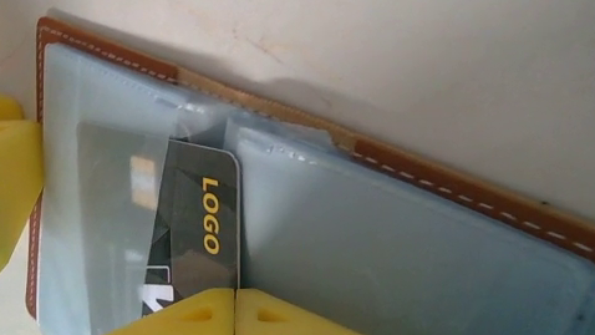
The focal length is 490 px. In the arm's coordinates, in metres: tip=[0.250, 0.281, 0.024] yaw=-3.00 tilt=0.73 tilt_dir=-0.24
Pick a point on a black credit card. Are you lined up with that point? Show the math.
Black credit card: at (206, 214)
Spot straight below the gripper: (260, 299)
Error right in the image ≈ -0.013 m
Error up in the image ≈ 0.016 m
Image right, in the arm's axes = (cos(yaw), sin(yaw)) = (cos(-3.00), sin(-3.00)) = (-0.990, -0.141)
Image up, in the arm's axes = (-sin(yaw), cos(yaw)) = (0.141, -0.990)
Move = error right × image right + error up × image up = -0.013 × (-0.990, -0.141) + 0.016 × (0.141, -0.990) = (0.015, -0.014) m
Goal = tip + move = (0.250, 0.281) + (0.015, -0.014) = (0.265, 0.267) m
Length of the move = √(0.015² + (-0.014)²) = 0.021 m
Lined up (within 0.02 m)? 0.021 ≥ 0.02, so no
